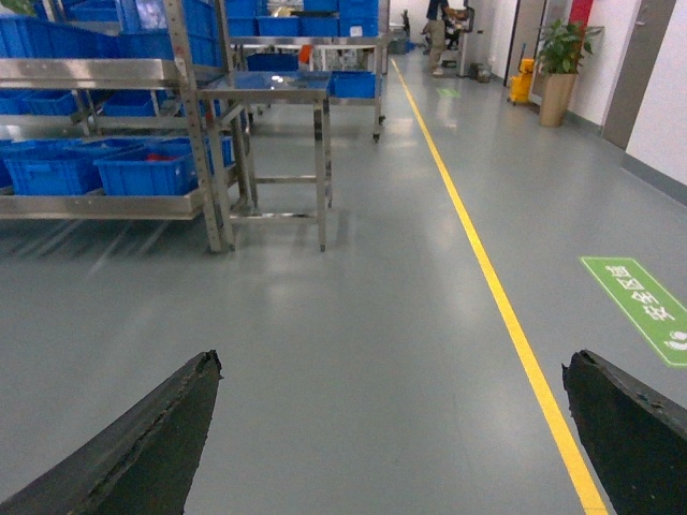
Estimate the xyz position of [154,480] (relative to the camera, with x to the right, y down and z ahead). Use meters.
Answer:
(-0.034, 0.036, 0.073)

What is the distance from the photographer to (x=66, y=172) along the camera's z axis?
6.202ft

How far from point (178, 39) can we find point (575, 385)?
1946 mm

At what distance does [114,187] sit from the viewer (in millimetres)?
1889

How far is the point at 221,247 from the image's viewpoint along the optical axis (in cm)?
217.0

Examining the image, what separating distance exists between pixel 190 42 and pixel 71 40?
0.487 meters

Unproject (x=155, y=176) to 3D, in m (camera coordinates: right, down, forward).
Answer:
(-0.847, -0.394, 1.858)

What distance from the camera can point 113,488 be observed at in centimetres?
6.2

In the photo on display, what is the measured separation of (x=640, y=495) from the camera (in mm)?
79

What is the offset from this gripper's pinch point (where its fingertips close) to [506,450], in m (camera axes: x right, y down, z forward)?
(0.428, 0.493, 1.108)

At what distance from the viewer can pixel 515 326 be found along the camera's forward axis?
5.517 ft

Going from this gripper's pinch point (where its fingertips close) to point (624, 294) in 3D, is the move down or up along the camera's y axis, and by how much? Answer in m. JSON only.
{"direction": "down", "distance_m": 0.097}

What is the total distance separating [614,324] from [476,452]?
2.975 ft

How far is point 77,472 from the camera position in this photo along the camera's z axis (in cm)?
6.4

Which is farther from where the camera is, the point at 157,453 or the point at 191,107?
the point at 191,107

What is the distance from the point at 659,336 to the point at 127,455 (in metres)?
2.002

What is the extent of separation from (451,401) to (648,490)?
1.365 meters

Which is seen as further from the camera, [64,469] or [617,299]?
[617,299]

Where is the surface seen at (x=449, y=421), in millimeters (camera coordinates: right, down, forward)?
(295, 463, 1293)

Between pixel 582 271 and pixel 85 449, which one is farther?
pixel 582 271

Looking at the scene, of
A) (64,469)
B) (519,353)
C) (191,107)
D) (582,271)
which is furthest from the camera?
(582,271)

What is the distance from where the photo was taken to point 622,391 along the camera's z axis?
0.278 ft

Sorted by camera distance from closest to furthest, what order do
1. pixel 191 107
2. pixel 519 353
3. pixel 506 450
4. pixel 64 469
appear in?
pixel 64 469 < pixel 506 450 < pixel 519 353 < pixel 191 107

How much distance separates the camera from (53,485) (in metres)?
0.062

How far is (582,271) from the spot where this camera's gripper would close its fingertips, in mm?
2235

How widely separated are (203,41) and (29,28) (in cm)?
73.4

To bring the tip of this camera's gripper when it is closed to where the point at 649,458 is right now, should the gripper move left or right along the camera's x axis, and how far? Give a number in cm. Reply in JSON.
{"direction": "right", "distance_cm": 4.4}
